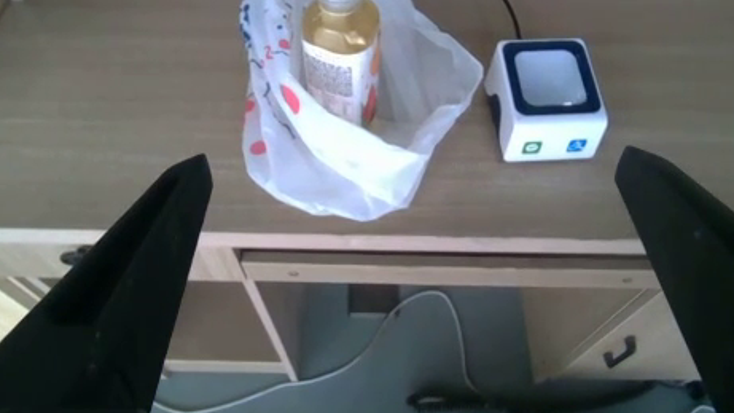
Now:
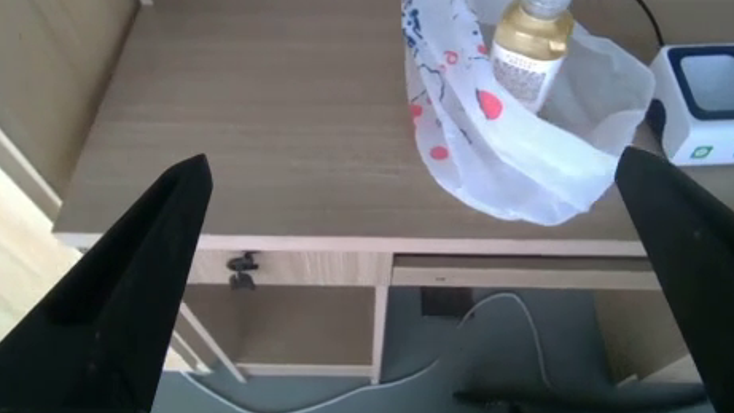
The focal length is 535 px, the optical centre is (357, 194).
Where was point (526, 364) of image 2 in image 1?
[447, 361]
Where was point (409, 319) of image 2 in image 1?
[334, 317]
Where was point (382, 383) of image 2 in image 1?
[302, 380]
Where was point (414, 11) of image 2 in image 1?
[246, 7]
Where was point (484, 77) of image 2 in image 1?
[283, 71]
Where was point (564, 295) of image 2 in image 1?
[492, 293]
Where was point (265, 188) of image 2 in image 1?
[94, 183]
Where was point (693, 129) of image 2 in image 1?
[517, 124]
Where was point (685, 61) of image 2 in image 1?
[520, 56]
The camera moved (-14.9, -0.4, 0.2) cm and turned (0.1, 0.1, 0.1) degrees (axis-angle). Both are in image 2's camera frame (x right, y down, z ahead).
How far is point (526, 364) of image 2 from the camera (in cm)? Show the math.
Same point in image 1: (447, 361)
Lens distortion: small
Corrected for the turn = (447, 361) rotated by (-0.1, -0.1, -0.1) degrees = (446, 362)
Shift in x = 446 − 526 = -80 px
Pixels from centre = 446 − 357 = 89 px
Depth = (focal length × move right − pixels from centre × move ahead) / shift = (535 × (-14.9) − 89 × 0.2) / (-80) = (-7971.5 − 17.8) / (-80) = -7989.3 / (-80) = 99.9 cm
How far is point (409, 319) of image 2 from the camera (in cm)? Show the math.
Same point in image 1: (334, 317)
Lens distortion: small
Corrected for the turn = (334, 317) rotated by (-0.1, -0.1, -0.1) degrees = (333, 318)
Shift in x = 333 − 409 = -76 px
Pixels from centre = 333 − 357 = -24 px
Depth = (focal length × move right − pixels from centre × move ahead) / shift = (535 × (-14.9) − (-24) × 0.2) / (-76) = (-7971.5 − (-4.8)) / (-76) = -7966.7 / (-76) = 104.8 cm
